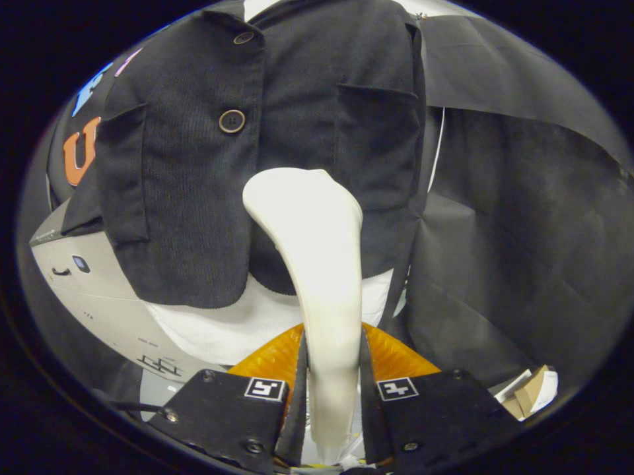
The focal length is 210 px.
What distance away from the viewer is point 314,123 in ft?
0.538

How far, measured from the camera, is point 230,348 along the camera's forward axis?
0.234m

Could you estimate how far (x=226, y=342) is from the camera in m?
0.228

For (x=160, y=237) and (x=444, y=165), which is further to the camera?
(x=444, y=165)

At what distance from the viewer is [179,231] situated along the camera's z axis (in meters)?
0.162

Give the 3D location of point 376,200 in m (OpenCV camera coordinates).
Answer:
(0.059, -0.043, 0.204)

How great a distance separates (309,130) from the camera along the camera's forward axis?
16.6cm

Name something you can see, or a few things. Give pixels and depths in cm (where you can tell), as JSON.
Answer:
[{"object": "cream-white garment steamer", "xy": [314, 251], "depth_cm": 12.4}, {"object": "black corduroy jacket", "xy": [265, 132], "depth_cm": 15.8}, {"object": "pale grey appliance", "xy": [106, 297]}, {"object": "white shirt hem", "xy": [225, 326], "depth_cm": 22.0}]

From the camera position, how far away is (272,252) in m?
0.193

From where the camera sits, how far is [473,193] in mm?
551

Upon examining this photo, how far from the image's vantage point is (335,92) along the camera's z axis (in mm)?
151

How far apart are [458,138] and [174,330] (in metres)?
0.908

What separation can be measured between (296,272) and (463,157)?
28.82 inches

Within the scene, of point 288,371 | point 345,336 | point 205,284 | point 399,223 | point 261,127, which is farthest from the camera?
point 399,223

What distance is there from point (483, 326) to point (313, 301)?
865mm

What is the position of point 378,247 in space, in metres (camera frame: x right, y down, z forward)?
(0.066, 0.012, 0.221)

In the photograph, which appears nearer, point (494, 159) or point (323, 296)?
point (323, 296)

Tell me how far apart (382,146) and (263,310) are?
0.238m
